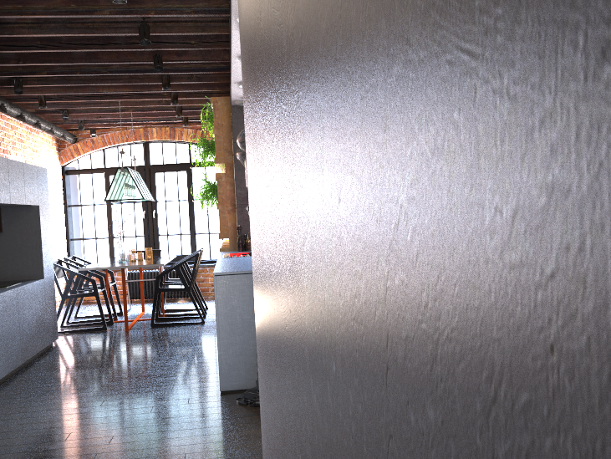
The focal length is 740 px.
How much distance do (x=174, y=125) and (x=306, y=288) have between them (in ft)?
35.6

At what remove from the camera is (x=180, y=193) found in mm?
48106

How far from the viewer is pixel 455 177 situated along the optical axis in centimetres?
24

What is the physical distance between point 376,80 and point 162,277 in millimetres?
8849

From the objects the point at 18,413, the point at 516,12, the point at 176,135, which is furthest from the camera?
the point at 176,135

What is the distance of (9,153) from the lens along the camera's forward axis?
904cm

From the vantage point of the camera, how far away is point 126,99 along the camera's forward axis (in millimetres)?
8649

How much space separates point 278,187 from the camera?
1.14 metres

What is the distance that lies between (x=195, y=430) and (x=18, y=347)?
9.12 ft

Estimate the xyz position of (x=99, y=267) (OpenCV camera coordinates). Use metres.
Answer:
(-2.22, 0.42, 8.18)

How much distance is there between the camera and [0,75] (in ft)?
23.0

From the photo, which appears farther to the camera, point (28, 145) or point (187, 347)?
point (28, 145)

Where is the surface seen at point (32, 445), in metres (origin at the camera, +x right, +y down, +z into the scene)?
(-1.53, 1.21, 4.23)

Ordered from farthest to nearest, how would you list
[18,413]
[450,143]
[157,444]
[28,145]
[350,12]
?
[28,145]
[18,413]
[157,444]
[350,12]
[450,143]

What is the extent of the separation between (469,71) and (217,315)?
16.5ft

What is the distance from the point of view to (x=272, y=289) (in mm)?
1486

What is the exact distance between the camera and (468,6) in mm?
223

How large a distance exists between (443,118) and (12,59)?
22.7 feet

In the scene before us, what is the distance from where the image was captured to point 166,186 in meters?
47.9

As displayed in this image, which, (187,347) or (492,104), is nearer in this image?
(492,104)

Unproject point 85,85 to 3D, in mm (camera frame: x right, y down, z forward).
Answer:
(-2335, -1530, 8087)

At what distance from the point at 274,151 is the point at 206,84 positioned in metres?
7.24

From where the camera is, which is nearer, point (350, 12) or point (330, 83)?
point (350, 12)
